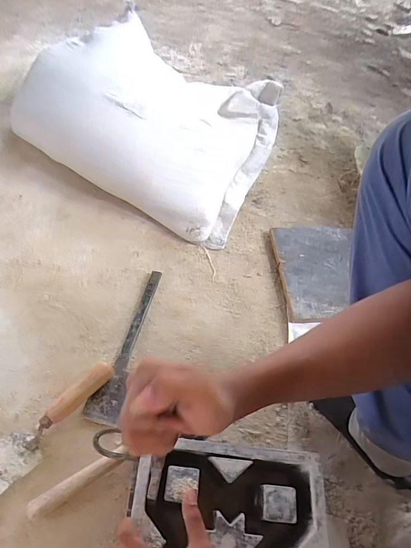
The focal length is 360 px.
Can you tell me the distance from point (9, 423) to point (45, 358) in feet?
0.404

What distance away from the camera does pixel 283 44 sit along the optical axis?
1595mm

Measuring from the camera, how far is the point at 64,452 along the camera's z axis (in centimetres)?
52.4

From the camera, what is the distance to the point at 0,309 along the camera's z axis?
665 mm

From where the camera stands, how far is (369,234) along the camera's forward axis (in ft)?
1.525

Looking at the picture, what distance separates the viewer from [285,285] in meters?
0.768

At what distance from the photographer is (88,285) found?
0.734 m

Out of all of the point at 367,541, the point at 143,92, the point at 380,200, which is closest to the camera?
the point at 380,200

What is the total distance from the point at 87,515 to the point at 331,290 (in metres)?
0.612

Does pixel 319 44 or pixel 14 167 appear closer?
pixel 14 167

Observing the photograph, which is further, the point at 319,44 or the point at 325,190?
the point at 319,44

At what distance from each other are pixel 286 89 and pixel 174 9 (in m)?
0.598

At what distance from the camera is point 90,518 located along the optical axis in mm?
477

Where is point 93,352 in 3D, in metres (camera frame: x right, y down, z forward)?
(-0.206, 0.147, 0.637)

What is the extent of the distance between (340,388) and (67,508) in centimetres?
42.9

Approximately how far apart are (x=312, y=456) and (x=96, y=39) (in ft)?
3.197

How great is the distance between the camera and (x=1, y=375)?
594 millimetres

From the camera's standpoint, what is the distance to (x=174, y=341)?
0.654 metres

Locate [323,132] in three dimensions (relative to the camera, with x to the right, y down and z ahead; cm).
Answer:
(35.7, -42.2, 119.5)

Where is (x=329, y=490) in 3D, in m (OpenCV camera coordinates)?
(0.196, 0.343, 0.541)

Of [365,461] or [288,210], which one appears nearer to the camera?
[365,461]

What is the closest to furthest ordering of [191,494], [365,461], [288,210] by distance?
[191,494] < [365,461] < [288,210]

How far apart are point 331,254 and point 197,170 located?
0.365 m
